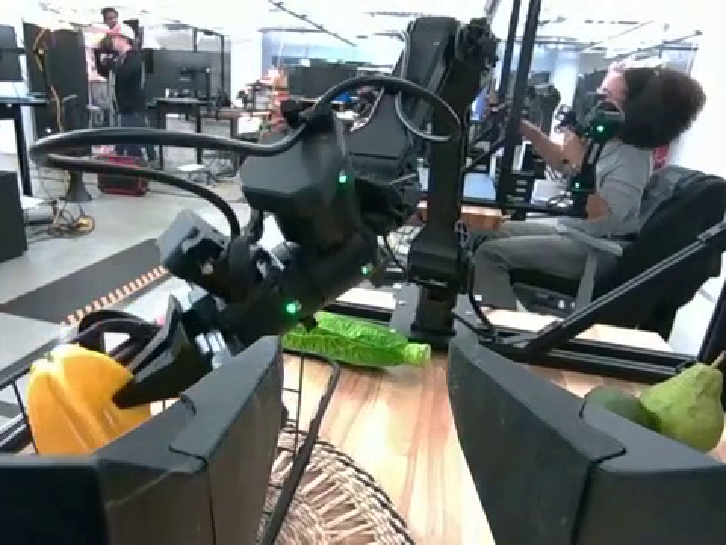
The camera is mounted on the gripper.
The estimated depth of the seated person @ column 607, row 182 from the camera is 1.54 metres.
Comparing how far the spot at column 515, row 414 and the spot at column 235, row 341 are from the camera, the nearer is the spot at column 515, row 414.
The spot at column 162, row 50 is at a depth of 5.08 metres.
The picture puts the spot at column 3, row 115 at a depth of 3.43 metres.
